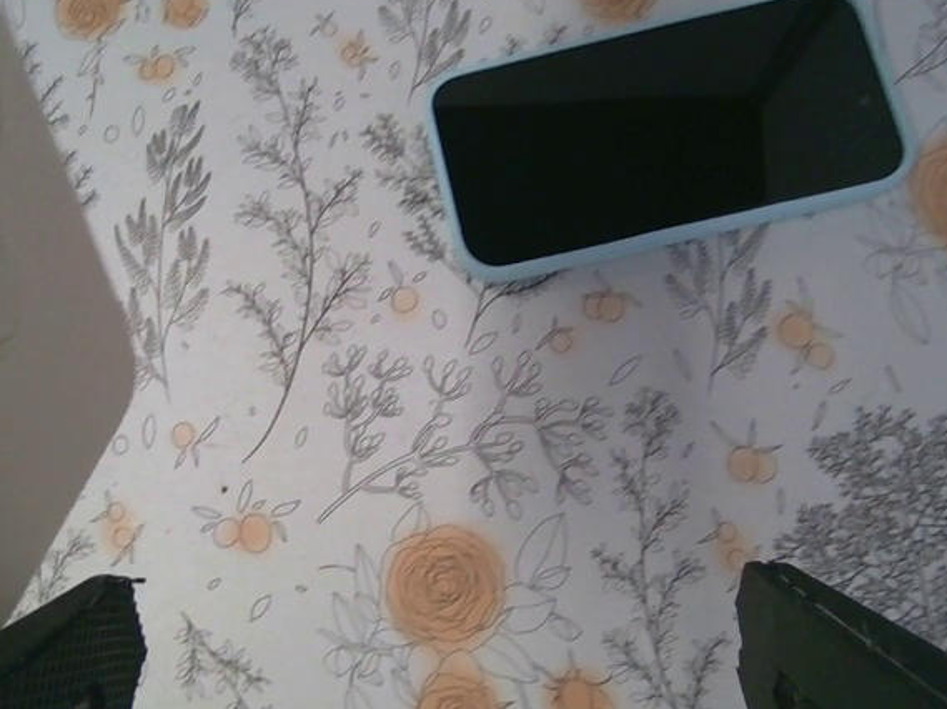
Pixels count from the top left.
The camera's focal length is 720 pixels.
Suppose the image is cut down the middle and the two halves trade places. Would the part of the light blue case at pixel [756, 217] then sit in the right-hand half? No
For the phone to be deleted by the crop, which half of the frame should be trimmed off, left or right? Right
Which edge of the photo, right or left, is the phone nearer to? Right
